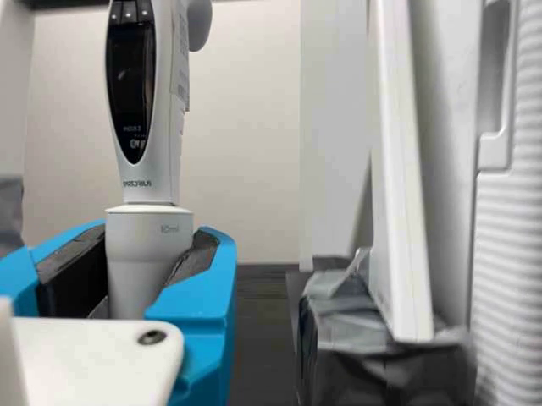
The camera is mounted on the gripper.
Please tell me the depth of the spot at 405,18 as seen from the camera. 224 millimetres.
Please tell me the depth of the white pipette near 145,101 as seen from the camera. 113 millimetres.
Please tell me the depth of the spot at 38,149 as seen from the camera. 1000 millimetres.
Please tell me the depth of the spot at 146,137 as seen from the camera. 115 millimetres.
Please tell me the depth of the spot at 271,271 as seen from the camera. 708 millimetres.
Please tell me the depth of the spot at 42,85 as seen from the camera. 979 millimetres.
